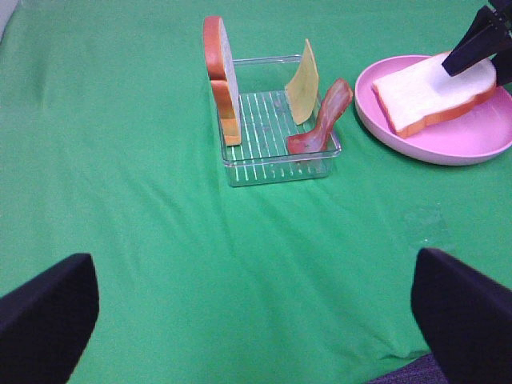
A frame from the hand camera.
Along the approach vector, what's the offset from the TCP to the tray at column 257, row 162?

12.4 inches.

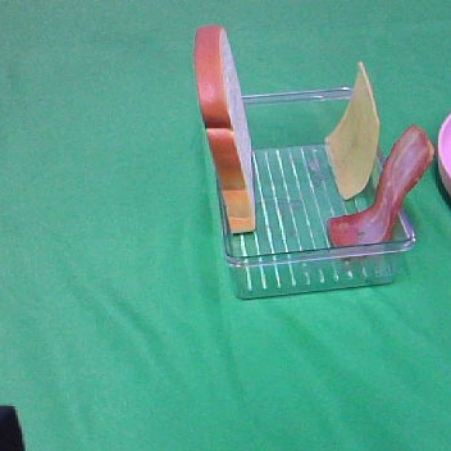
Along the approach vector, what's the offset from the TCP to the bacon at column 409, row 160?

13.7 inches.

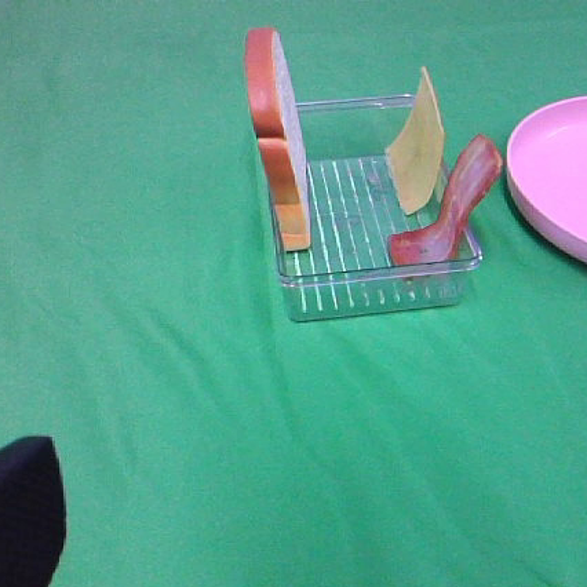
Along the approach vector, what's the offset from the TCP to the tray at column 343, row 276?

12.3 inches.

